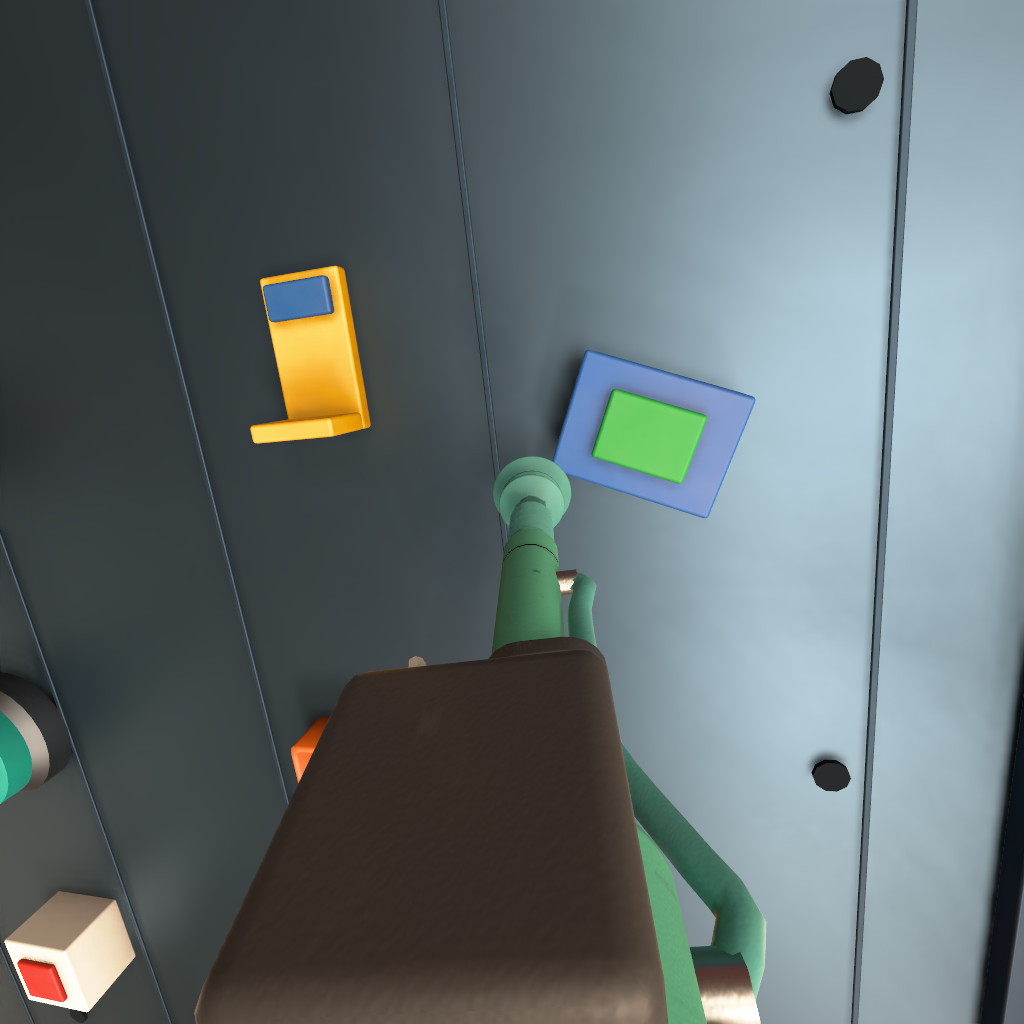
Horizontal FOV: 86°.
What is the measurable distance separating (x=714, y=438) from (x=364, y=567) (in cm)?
22.8

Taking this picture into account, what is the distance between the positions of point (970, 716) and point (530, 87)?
0.399 meters

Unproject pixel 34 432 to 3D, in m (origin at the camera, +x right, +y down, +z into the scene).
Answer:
(-0.340, -0.057, 0.390)

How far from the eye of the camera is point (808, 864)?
0.343 m

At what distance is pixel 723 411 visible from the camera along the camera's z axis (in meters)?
0.248

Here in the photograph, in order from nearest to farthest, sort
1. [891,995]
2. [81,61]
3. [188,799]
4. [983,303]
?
[983,303] → [81,61] → [891,995] → [188,799]

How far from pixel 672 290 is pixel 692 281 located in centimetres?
1.0

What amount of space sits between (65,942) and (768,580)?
648mm

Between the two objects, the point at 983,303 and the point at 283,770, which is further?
the point at 283,770

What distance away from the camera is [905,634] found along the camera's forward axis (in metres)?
0.294

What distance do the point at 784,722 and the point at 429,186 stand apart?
360 millimetres

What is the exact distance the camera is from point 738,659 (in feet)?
1.044

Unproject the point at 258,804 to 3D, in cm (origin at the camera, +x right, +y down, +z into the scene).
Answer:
(-20.2, 23.4, 43.8)

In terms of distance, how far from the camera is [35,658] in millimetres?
451

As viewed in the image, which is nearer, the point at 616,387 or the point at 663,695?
the point at 616,387

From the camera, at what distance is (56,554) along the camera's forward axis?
416 millimetres

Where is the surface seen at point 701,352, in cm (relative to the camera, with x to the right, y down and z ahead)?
(9.7, -8.2, 28.0)

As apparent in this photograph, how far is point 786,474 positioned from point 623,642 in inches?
5.21

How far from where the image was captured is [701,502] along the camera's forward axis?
0.855 ft

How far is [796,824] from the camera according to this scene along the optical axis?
0.337 m

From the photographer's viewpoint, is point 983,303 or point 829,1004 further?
point 829,1004

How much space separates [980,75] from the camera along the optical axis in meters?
0.229

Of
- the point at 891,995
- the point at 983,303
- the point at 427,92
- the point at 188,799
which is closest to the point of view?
the point at 983,303
